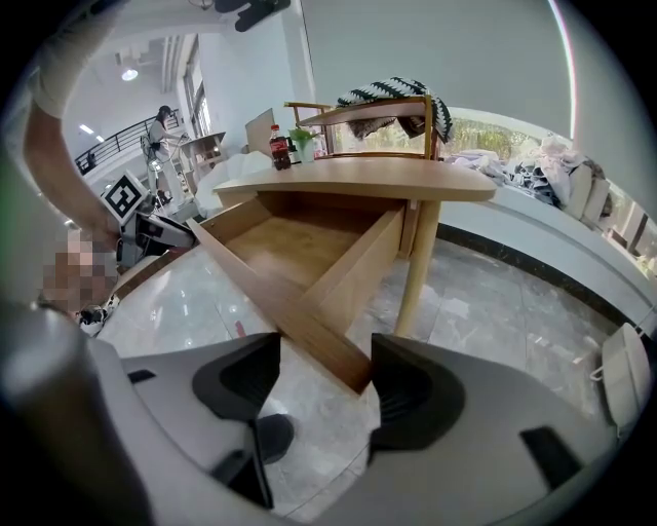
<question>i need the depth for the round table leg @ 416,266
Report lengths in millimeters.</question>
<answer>268 millimeters</answer>
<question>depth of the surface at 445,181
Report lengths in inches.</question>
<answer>6.4 inches</answer>
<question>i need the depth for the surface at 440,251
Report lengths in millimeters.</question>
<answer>748 millimeters</answer>
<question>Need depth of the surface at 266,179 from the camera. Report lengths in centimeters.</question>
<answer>34.1 centimeters</answer>
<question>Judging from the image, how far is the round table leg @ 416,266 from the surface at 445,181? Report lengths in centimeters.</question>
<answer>15.6 centimeters</answer>
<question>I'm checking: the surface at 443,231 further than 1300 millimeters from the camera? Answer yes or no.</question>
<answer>No</answer>
